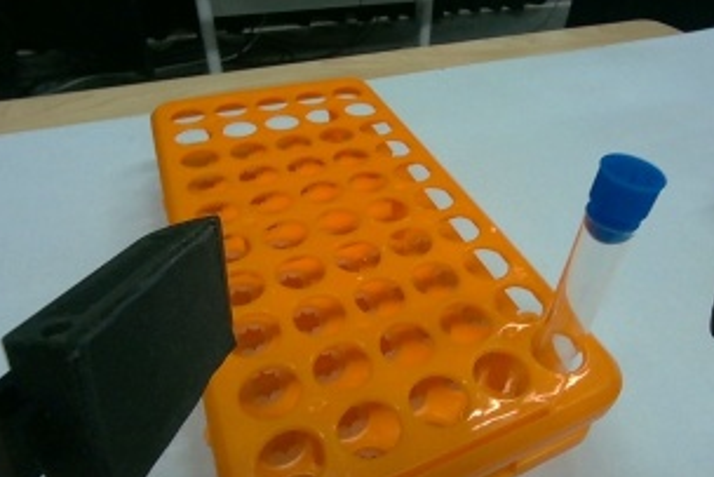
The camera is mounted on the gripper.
1. how wide the blue cap @ <628, 184> is?
[1] 1.3 inches
[2] 2.8 inches
[3] 0.6 inches
3
2. What's the range from the camera to the blue cap @ <628, 184>?
[1] 1.7 inches
[2] 4.9 inches
[3] 3.4 inches
[4] 2.4 inches
2
